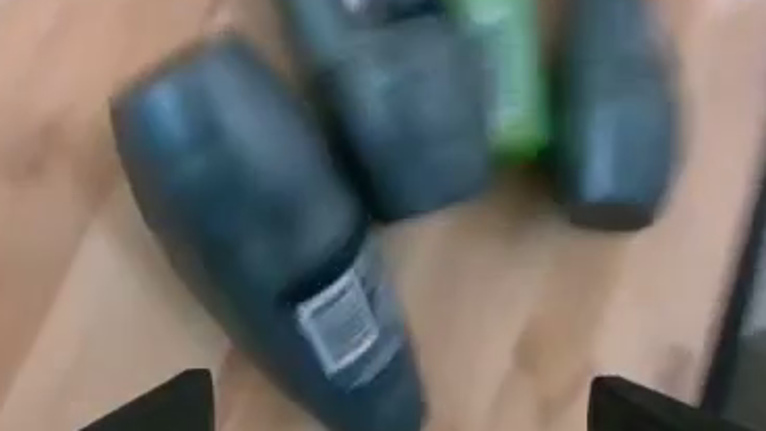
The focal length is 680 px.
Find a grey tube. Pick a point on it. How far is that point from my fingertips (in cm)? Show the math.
Where the fingertips would meet: at (405, 401), depth ≈ 11.0 cm
Grey tube: at (277, 238), depth ≈ 14.6 cm
Ahead = object depth − fingertip depth = 14.6 − 11.0 = 3.6 cm
Right of the fingertips ≈ -2.4 cm
Down from the fingertips ≈ -2.9 cm
Distance = √(ahead² + right² + down²) = √(3.6² + (-2.4)² + (-2.9)²) = 5.2 cm
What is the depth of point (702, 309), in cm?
27.7
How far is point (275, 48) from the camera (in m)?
0.185
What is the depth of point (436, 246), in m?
0.211
